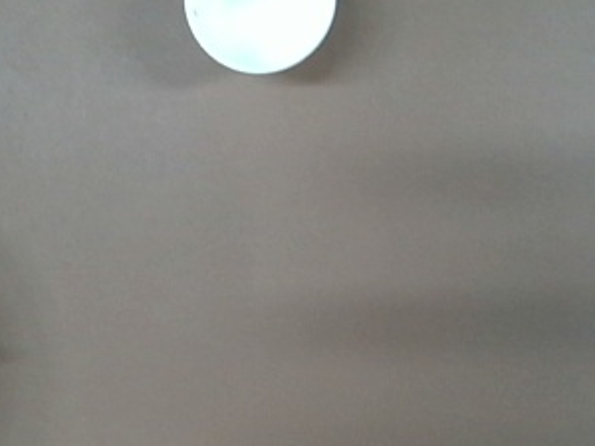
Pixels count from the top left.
For this image, determine the depth of the surface at (159,169). Report lengths in mm.
Answer: approximately 494 millimeters
what's the real distance the surface at (407,332) to the surface at (528,401)
Report lengths in mm.
Answer: approximately 94 millimeters
In the actual world, the surface at (159,169) is how far from the surface at (0,131) in mm?
Answer: approximately 106 millimeters
How far back from the lens is the surface at (46,66) in mm?
Answer: approximately 485 millimeters
Quick one: depth of the surface at (0,131) in mm?
Answer: approximately 489 millimeters
Estimate the camera's range to the surface at (417,316). Report lengths in mm.
Answer: approximately 507 millimeters
